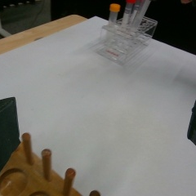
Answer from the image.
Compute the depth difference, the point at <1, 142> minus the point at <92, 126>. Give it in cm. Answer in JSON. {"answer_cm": -23}
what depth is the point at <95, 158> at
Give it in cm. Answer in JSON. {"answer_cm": 26}
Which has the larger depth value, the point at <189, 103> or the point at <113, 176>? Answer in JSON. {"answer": "point at <189, 103>"}
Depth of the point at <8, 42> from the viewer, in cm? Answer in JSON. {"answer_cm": 47}
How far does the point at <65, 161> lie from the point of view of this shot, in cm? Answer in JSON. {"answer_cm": 25}
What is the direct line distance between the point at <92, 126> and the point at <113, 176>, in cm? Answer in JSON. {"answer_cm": 9}
